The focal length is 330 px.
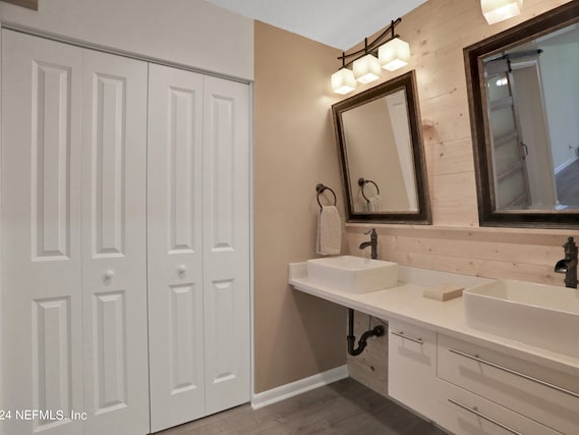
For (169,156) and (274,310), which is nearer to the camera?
(169,156)

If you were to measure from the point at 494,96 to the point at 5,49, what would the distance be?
224 centimetres

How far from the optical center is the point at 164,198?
185 centimetres

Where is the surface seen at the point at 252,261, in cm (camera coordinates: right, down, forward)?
(-23, 28, 213)

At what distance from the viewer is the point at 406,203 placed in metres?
2.04

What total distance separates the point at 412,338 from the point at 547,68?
130 centimetres

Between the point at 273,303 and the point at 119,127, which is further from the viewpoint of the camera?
the point at 273,303

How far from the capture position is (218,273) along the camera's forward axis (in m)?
2.02

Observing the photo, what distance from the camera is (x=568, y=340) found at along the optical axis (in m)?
1.00

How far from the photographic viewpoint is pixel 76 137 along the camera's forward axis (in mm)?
1655

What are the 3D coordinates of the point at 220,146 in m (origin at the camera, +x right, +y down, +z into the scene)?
(-0.42, -0.43, 2.02)

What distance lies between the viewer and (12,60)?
153 cm

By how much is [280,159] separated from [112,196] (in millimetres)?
1014

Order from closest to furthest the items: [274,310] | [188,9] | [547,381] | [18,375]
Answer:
[547,381], [18,375], [188,9], [274,310]

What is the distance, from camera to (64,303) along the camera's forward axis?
1637mm

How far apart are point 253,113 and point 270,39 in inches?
20.0

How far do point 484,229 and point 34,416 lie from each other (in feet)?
7.64

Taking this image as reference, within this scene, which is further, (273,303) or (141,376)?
(273,303)

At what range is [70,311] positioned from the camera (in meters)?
1.65

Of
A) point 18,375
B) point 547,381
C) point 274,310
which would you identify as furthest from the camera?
point 274,310

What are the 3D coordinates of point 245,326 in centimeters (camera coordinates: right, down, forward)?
(-28, 69, 211)

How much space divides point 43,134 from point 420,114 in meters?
1.96

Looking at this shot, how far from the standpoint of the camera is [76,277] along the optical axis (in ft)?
5.42
